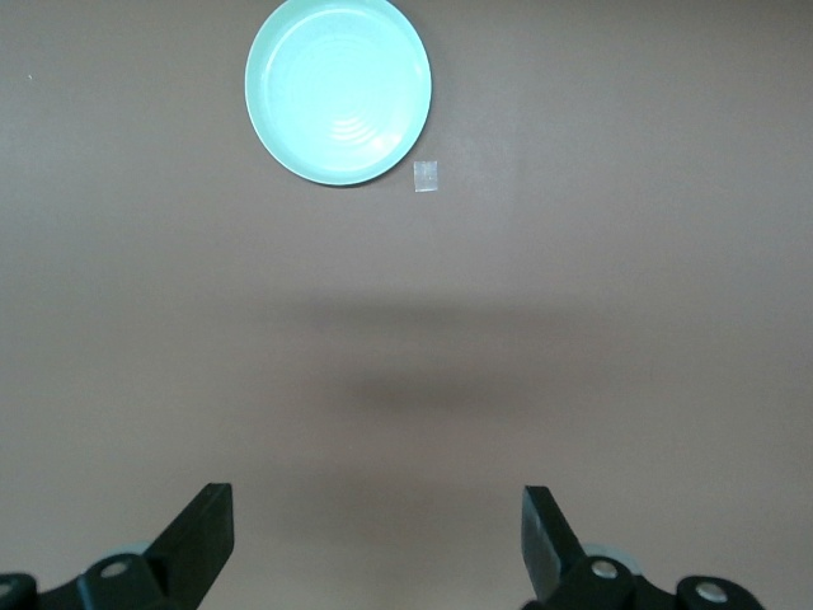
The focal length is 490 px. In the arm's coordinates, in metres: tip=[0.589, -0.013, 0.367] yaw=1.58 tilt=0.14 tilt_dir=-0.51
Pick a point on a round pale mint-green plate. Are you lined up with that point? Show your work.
Round pale mint-green plate: at (337, 69)
Spot straight below the gripper: (425, 295)
Error right in the image ≈ -0.086 m
Error up in the image ≈ 0.230 m
Image right, in the arm's axes = (cos(yaw), sin(yaw)) = (cos(1.58), sin(1.58)) = (-0.009, 1.000)
Image up, in the arm's axes = (-sin(yaw), cos(yaw)) = (-1.000, -0.009)
Move = error right * image right + error up * image up = -0.086 * (-0.009, 1.000) + 0.230 * (-1.000, -0.009) = (-0.229, -0.088) m
Goal = tip + move = (0.589, -0.013) + (-0.229, -0.088) = (0.360, -0.101) m
Distance to move = sqrt((-0.229)^2 + (-0.088)^2) = 0.245 m
Lined up (within 0.02 m)? 0.245 >= 0.02, so no
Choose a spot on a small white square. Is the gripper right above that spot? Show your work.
Small white square: at (424, 168)
Spot straight below the gripper: (425, 295)
Error right in the image ≈ 0.001 m
Error up in the image ≈ 0.131 m
Image right, in the arm's axes = (cos(yaw), sin(yaw)) = (cos(1.58), sin(1.58)) = (-0.009, 1.000)
Image up, in the arm's axes = (-sin(yaw), cos(yaw)) = (-1.000, -0.009)
Move = error right * image right + error up * image up = 0.001 * (-0.009, 1.000) + 0.131 * (-1.000, -0.009) = (-0.131, 0.000) m
Goal = tip + move = (0.589, -0.013) + (-0.131, 0.000) = (0.458, -0.013) m
Distance to move = sqrt((-0.131)^2 + 0.000^2) = 0.131 m
Lined up (within 0.02 m)? 0.131 >= 0.02, so no
